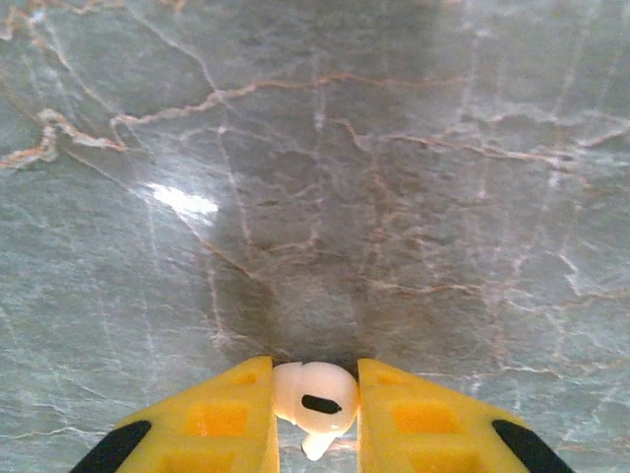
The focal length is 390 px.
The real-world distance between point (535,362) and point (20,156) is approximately 11.6 cm.
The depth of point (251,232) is 7.5 cm.
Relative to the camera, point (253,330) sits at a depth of 8.8 cm.
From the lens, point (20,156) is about 6.9 cm away.
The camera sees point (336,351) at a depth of 9.0 cm.
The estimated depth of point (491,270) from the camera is 7.7 cm.
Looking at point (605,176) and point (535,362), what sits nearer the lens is point (605,176).
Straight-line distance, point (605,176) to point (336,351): 6.4 cm.
